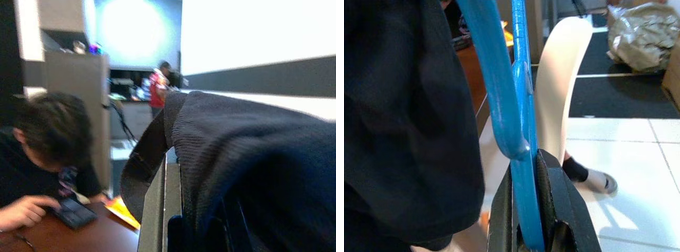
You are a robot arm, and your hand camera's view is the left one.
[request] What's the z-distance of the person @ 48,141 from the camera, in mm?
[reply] 536 mm.
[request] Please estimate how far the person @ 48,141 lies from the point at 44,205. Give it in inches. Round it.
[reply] 9 in.
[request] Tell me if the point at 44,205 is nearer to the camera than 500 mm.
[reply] No.
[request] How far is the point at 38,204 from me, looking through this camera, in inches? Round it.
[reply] 24 in.
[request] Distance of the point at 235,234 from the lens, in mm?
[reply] 62 mm.
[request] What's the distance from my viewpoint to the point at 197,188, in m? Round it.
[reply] 0.07 m.
